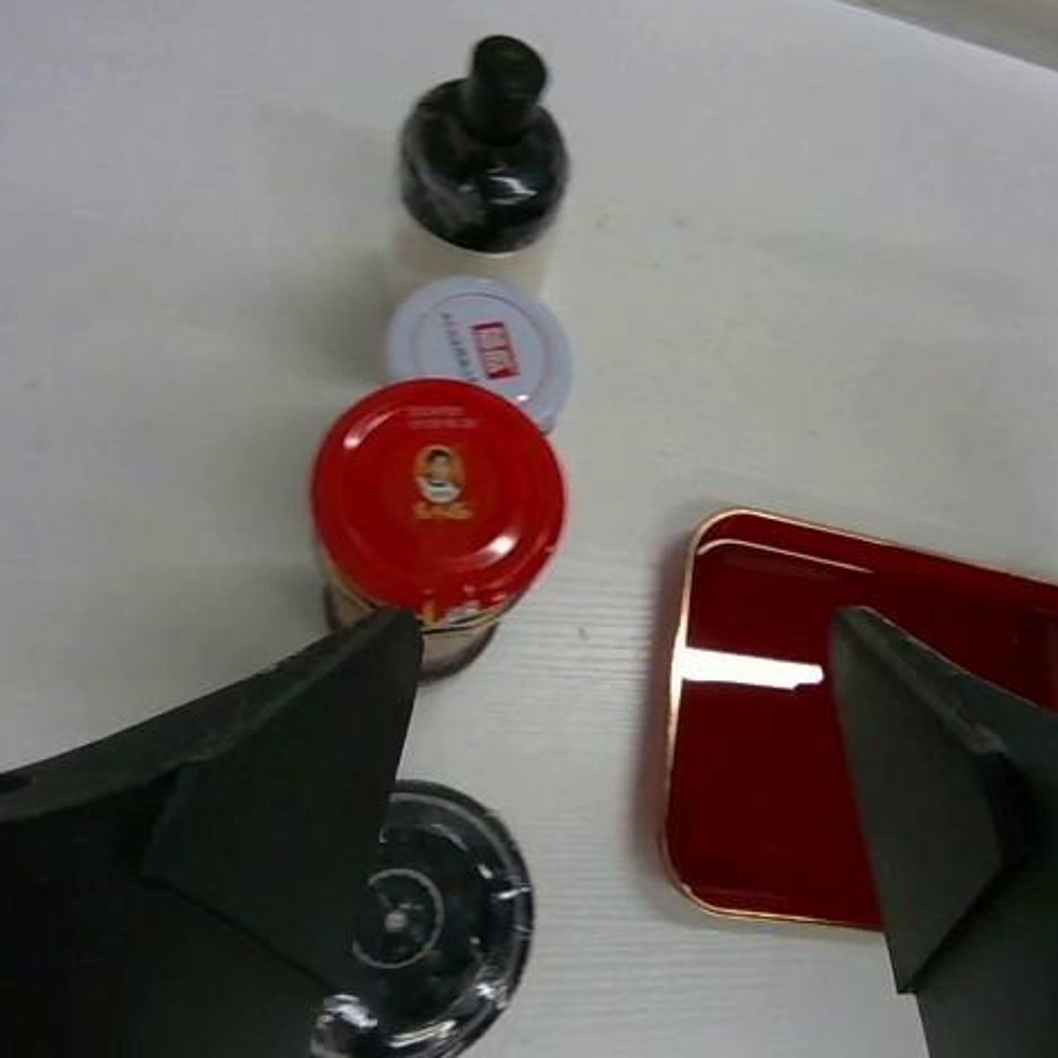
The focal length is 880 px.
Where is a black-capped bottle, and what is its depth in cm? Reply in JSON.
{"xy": [481, 149], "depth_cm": 28.5}
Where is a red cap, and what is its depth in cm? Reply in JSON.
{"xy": [436, 486], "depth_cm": 22.5}
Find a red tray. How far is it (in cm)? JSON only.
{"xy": [762, 838], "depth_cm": 36.1}
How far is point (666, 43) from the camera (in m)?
0.49
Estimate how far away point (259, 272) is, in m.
0.37
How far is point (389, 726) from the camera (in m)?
0.14
